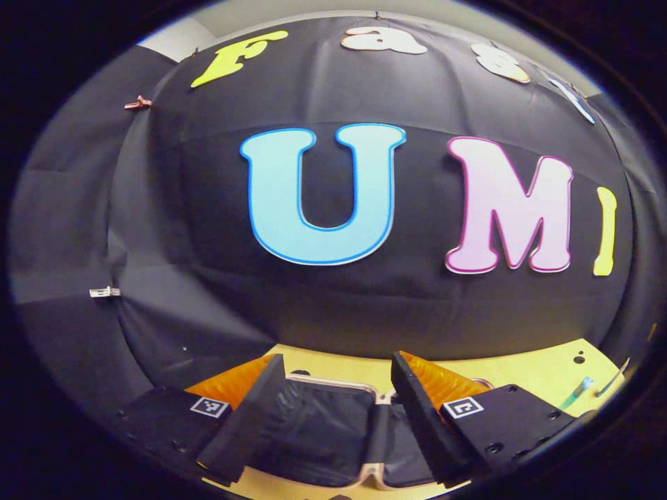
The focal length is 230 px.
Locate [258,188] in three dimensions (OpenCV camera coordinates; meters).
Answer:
(-0.153, -0.142, 0.418)

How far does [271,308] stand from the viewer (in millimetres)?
540

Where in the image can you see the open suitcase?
[319, 431]

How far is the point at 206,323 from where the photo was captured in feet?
1.82

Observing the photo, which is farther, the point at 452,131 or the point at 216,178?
the point at 216,178

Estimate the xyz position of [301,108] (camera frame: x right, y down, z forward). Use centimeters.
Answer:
(-7.0, -34.6, 38.6)

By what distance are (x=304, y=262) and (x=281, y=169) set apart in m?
0.22

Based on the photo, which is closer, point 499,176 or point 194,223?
point 499,176

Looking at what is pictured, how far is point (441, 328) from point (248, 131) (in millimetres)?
671

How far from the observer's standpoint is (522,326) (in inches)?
14.86

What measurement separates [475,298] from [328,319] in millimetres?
341

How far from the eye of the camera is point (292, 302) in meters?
0.51

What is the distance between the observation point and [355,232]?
402 millimetres

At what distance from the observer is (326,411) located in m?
0.30

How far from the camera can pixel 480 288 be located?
0.38 meters

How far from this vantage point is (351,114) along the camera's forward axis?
0.37 metres

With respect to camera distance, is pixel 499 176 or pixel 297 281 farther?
pixel 297 281

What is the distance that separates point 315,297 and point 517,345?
1.898 ft
